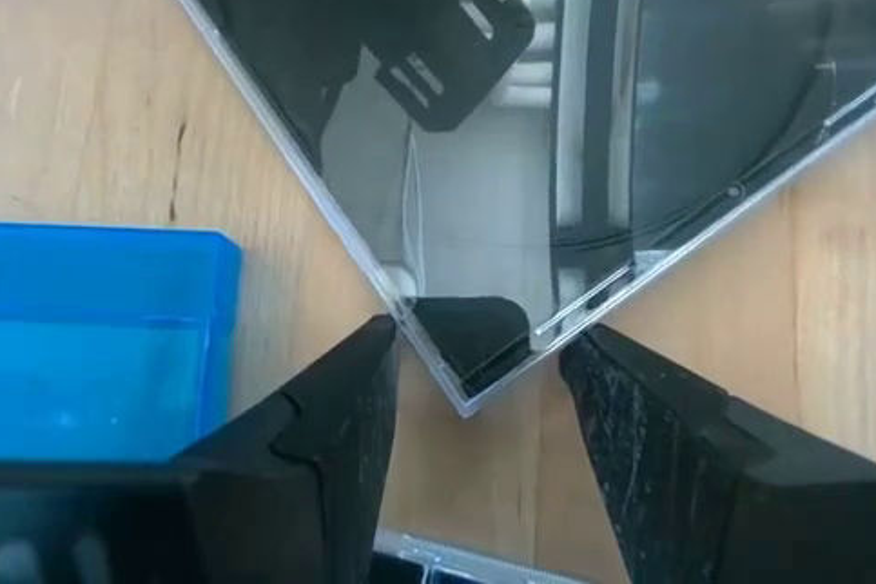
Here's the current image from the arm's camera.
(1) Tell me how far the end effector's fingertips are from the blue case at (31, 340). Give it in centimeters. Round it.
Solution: About 8 cm.
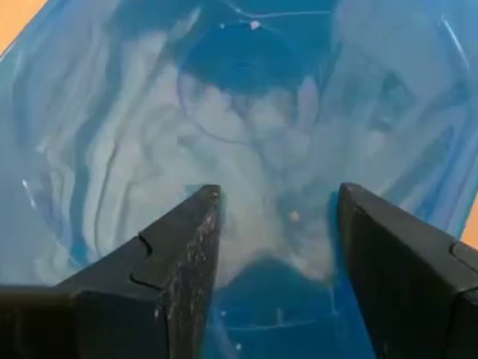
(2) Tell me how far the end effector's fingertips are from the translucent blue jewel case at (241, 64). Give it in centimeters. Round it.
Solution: About 5 cm.
